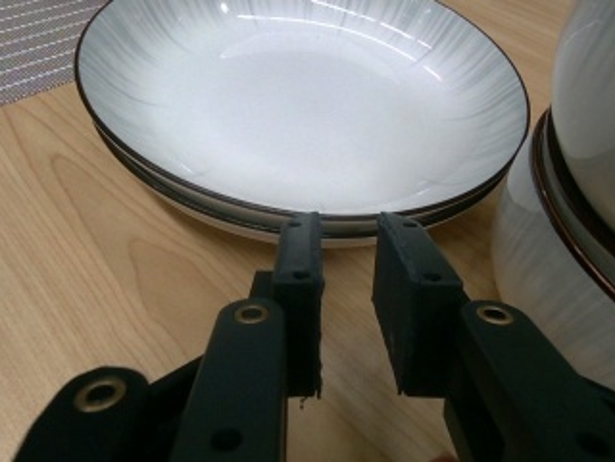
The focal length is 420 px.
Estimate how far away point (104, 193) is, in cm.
16.4
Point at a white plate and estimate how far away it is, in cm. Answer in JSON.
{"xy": [331, 108], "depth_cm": 19.5}
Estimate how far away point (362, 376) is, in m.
0.130
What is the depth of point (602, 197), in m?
0.080
